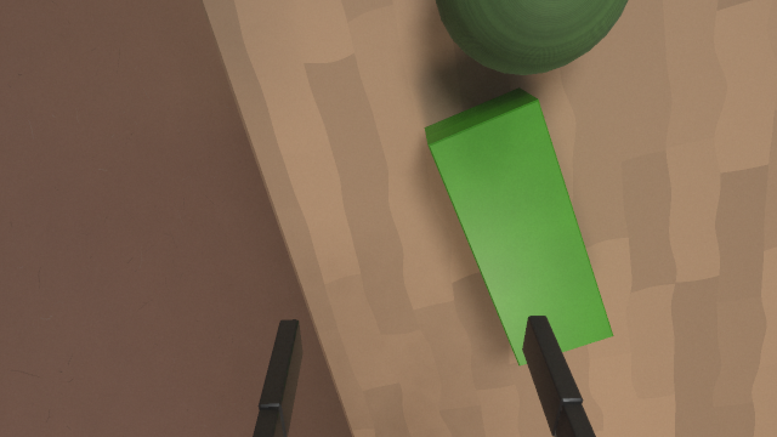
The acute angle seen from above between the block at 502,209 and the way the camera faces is 27 deg.
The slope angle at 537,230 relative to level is 0 deg.
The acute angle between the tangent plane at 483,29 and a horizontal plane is 50 deg.
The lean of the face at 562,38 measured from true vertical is 53 deg.
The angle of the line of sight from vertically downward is 22 deg.
